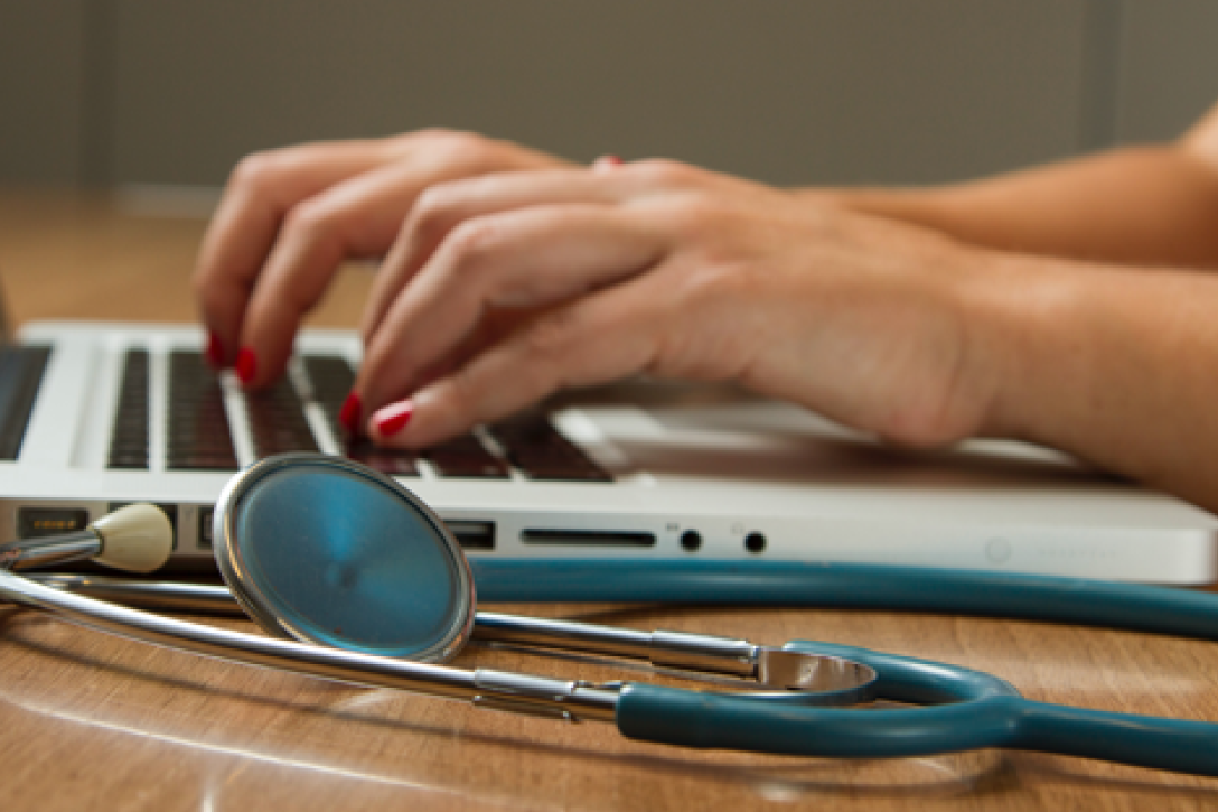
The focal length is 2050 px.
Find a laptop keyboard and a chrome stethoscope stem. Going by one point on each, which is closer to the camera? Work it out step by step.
Laptop keyboard: pixel (298, 435), depth ≈ 42.1 cm
Chrome stethoscope stem: pixel (485, 626), depth ≈ 30.9 cm
Compare the depths: 30.9 < 42.1
Answer: chrome stethoscope stem
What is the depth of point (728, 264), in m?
0.41
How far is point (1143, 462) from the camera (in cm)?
40.2
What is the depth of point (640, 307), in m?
0.41
